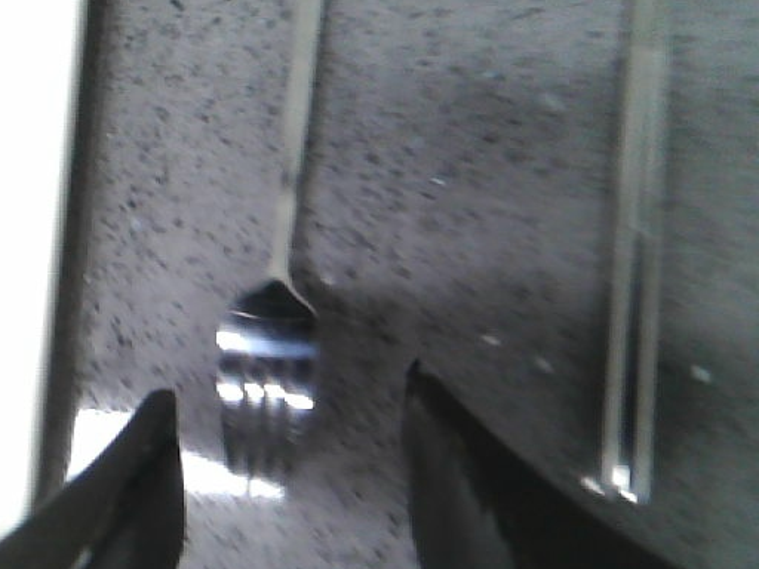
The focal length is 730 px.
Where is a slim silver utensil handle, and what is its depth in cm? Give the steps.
Position in the image: (632, 337)
Edges: (618, 199), (661, 201)
Size in pixels = sqrt((661 - 618)^2 + (201 - 199)^2) = 43 px
Real size ≈ 1.1 cm
Distance = focal length * real size / size in pixels = 730 * 1.1 / 43 = 18.7 cm
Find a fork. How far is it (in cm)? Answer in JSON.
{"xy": [266, 337], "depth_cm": 18.0}
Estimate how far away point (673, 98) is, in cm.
19.6
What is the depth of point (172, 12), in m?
0.20
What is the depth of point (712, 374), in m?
0.19
